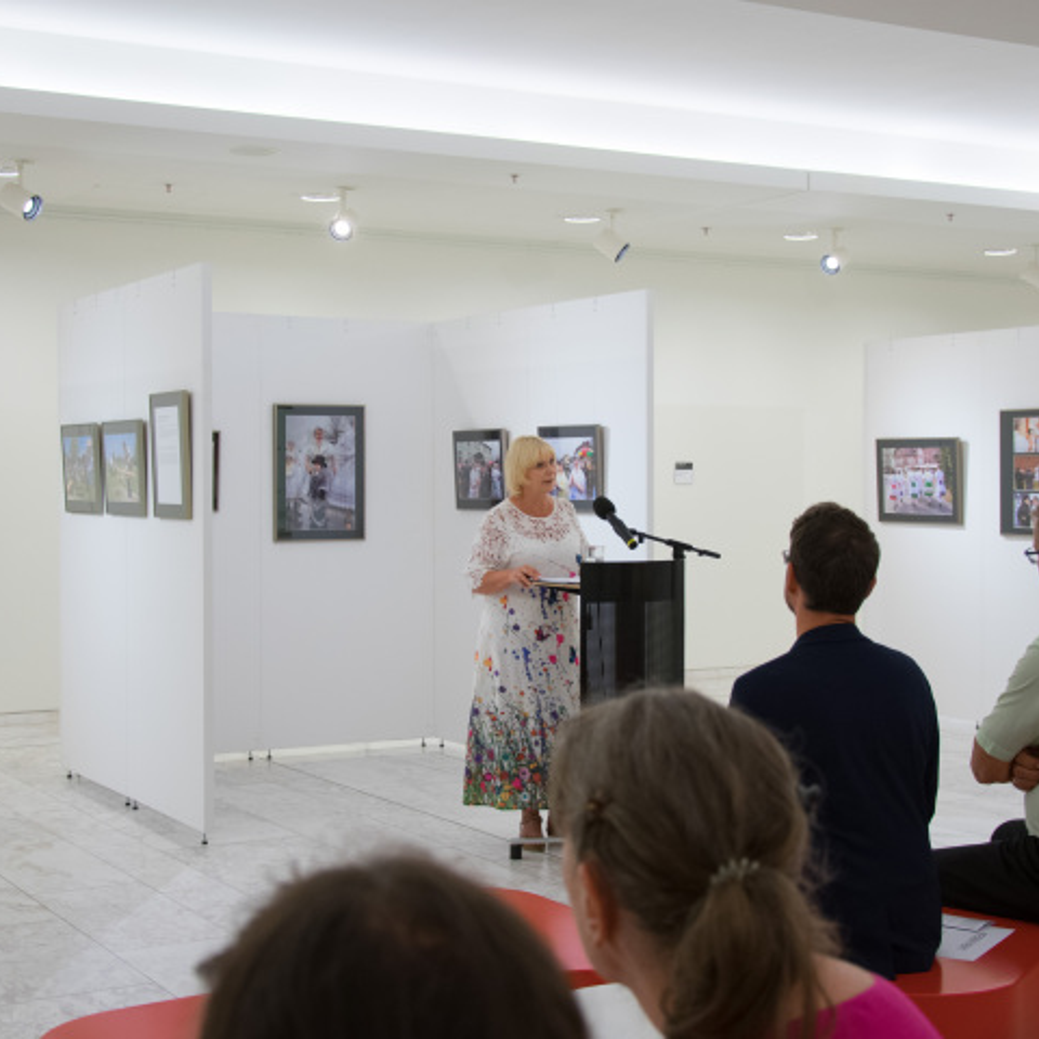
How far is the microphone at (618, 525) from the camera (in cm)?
661.3
